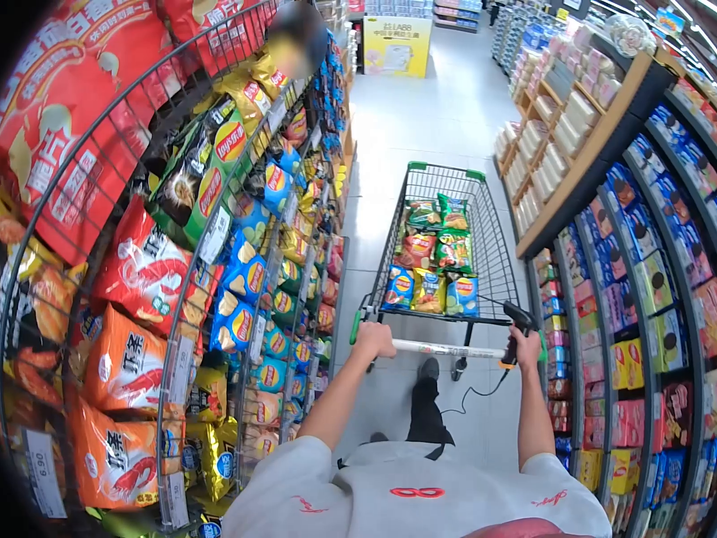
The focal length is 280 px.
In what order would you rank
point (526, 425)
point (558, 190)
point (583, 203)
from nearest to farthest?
point (526, 425) → point (583, 203) → point (558, 190)

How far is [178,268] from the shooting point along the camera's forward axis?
0.337 m

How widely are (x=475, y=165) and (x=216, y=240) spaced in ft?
7.820

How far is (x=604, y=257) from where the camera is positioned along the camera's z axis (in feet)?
3.059

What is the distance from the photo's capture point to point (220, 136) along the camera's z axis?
0.416 metres

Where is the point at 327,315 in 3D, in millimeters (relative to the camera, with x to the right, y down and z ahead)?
(-161, 241, 1424)

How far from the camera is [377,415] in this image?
1372 mm

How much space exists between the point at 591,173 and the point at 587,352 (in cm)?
92.3

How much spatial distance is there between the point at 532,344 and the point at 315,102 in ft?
3.553

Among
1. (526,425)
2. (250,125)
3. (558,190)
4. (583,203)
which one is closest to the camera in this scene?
(526,425)

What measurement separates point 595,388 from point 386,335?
117.0 centimetres

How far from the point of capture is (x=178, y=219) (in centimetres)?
32.9

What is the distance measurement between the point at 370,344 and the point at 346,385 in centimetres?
11.4

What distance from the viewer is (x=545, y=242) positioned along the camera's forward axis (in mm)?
1483

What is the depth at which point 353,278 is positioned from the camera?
5.737 ft

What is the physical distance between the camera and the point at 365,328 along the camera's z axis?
629 millimetres

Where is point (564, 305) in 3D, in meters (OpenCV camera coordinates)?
(1.226, 0.223, 1.304)

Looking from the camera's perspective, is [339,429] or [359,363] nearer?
[339,429]

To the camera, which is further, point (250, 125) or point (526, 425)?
point (250, 125)

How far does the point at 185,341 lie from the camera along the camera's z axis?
13.13 inches

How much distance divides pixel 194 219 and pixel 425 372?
4.520 ft

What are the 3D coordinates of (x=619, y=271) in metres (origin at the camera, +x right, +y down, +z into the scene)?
(1.150, 0.006, 0.813)
